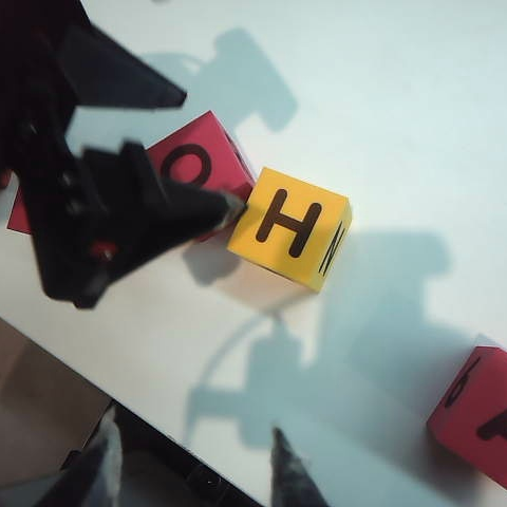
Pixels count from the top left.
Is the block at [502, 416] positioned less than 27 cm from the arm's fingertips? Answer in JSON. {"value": true}
